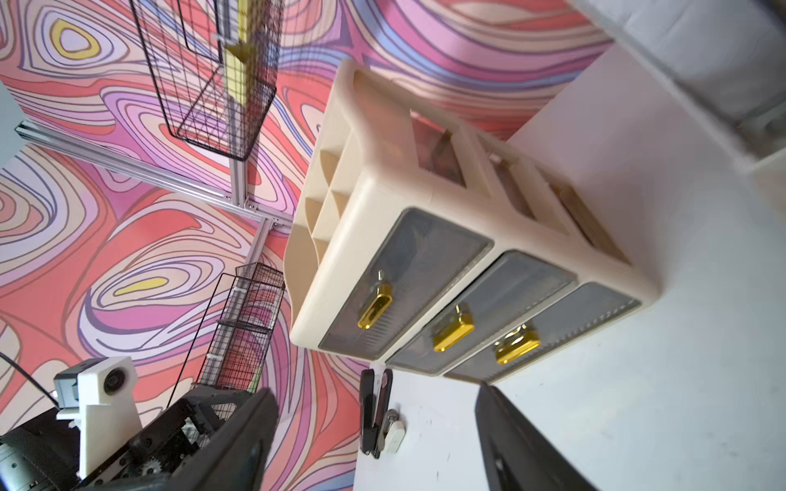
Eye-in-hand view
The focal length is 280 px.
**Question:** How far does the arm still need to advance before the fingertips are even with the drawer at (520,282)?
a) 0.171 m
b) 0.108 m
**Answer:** b) 0.108 m

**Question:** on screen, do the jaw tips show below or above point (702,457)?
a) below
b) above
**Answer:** b) above

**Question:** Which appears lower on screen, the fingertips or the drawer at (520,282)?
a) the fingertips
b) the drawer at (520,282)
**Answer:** a) the fingertips

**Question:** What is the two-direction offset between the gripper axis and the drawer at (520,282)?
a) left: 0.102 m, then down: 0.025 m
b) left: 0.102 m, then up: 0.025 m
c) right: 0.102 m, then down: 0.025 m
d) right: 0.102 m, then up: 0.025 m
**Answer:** c) right: 0.102 m, then down: 0.025 m

